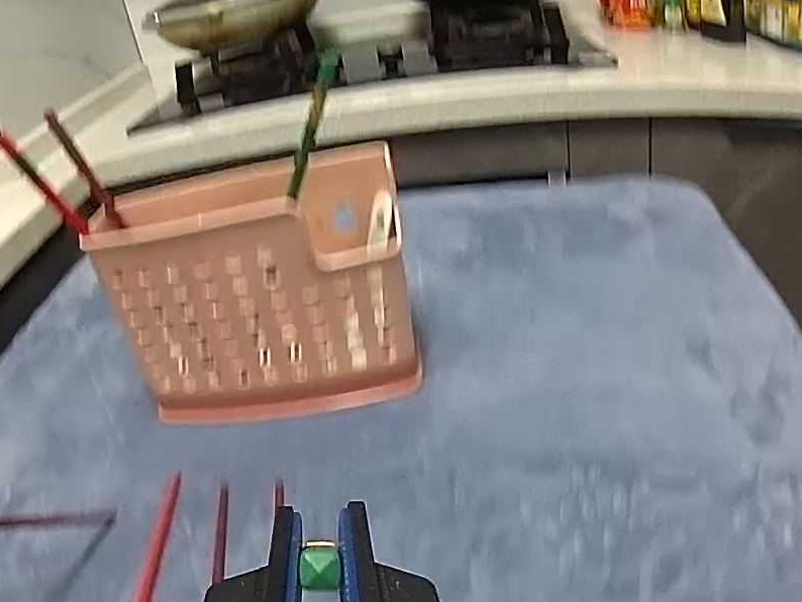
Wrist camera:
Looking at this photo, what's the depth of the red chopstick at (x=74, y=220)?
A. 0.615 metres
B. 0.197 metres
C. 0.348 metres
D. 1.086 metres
C
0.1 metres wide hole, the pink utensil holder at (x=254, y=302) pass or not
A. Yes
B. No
B
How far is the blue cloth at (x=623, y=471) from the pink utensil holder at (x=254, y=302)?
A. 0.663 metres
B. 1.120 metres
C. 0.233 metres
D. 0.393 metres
C
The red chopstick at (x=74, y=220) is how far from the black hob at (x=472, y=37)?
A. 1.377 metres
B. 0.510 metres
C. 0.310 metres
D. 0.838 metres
D
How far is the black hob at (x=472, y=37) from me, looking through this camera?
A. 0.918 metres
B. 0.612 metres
A
